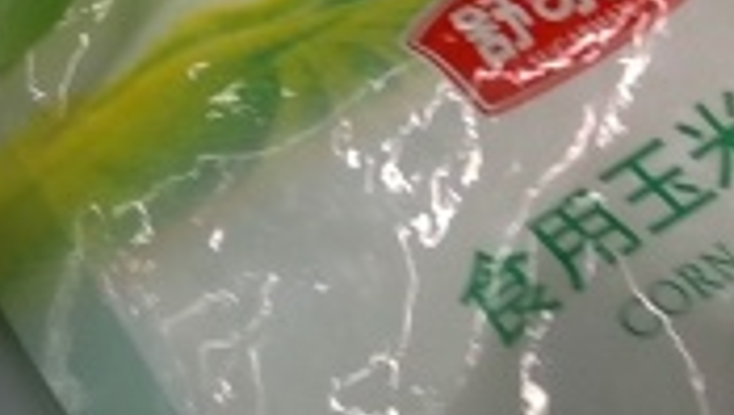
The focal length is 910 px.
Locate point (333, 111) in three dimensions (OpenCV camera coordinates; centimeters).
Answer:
(-0.4, -1.0, 9.5)

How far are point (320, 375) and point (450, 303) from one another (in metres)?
0.015

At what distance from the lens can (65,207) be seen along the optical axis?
8.9 centimetres

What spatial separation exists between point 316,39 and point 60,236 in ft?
0.114

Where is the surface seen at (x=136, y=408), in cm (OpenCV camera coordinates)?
(-2.2, 1.9, 8.5)

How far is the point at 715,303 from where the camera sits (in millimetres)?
96

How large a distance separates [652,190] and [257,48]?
0.045 meters

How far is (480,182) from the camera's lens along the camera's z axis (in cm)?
9.6

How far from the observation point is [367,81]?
0.319 feet

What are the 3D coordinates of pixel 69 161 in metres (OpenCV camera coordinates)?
(-0.030, -0.005, 0.091)

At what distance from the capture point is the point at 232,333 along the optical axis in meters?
0.088

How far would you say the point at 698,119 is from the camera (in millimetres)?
101

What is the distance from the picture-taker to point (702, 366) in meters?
0.094

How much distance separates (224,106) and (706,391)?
0.057 metres

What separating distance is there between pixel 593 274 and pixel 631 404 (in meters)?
0.013

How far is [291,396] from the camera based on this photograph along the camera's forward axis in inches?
3.44

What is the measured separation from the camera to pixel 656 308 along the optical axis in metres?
0.095
